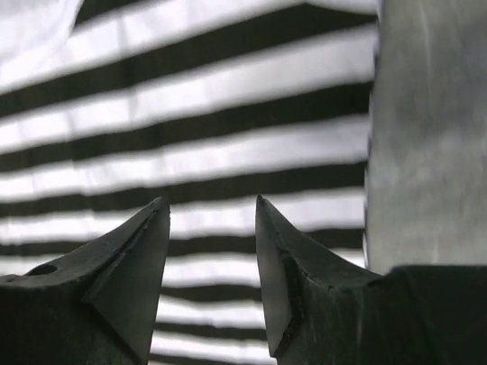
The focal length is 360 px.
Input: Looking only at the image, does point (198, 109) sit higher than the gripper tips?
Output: yes
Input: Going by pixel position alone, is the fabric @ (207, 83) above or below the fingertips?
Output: above
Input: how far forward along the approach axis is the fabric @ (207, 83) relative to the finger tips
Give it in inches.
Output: approx. 2.7 inches
